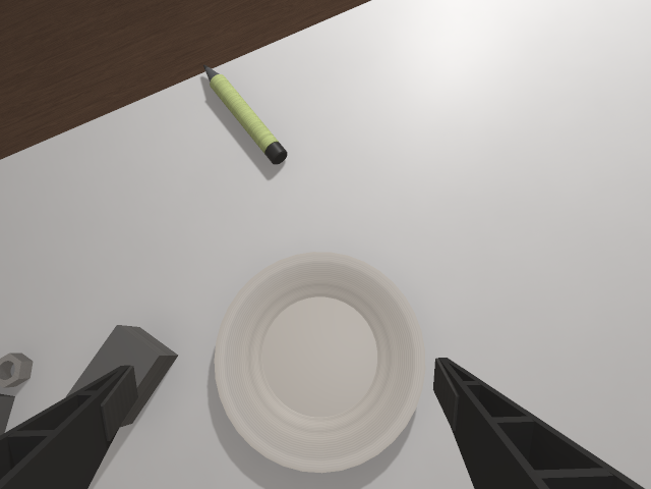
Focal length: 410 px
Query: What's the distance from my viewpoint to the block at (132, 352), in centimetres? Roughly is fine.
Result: 33 cm
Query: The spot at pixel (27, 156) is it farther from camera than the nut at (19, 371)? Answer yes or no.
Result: yes
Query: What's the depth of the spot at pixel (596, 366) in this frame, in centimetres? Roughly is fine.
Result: 33 cm
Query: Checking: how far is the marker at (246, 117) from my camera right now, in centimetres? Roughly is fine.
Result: 40 cm
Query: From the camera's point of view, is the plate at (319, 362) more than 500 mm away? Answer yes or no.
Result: no
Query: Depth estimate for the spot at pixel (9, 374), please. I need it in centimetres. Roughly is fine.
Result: 37 cm
